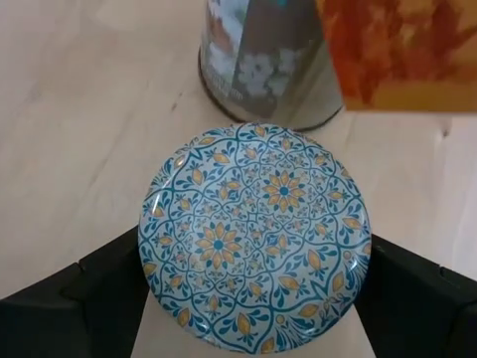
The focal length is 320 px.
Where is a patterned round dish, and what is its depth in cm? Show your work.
Pixel: (255, 236)
Edges: (138, 239), (371, 239)
Apparent span = 371 - 138 = 233 px
Actual span ≈ 6.0 cm
Distance = focal length × actual span / apparent span = 320 × 6.0 / 233 = 8.2 cm
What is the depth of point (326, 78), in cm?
11.5
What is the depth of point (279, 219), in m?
0.083
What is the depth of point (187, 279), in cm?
8.0
